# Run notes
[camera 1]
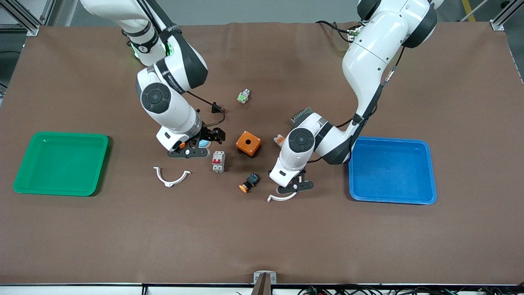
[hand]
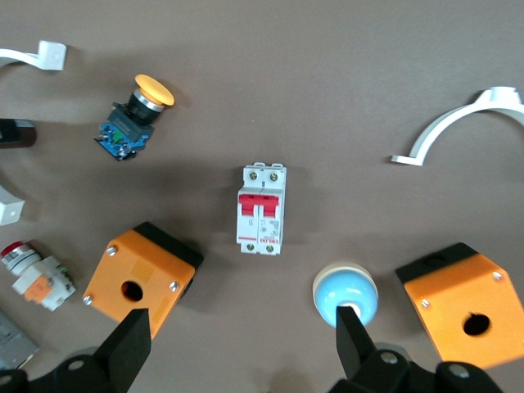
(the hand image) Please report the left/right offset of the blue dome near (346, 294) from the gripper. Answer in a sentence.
My estimate is 3.4 in to the right.
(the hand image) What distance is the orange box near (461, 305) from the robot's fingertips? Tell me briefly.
roughly 7.6 in
